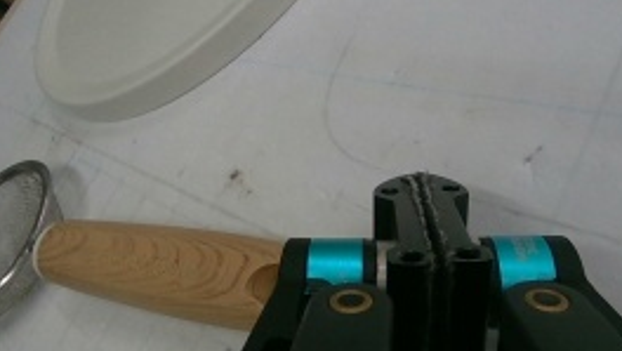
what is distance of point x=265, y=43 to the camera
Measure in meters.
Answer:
0.181 meters
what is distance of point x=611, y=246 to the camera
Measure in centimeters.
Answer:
8.6 centimeters
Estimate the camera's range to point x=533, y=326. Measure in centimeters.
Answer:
5.7 centimeters
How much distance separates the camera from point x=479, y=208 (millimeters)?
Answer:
105 millimeters
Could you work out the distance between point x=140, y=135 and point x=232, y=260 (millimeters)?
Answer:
106 millimeters
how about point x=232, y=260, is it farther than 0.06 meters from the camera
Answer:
yes
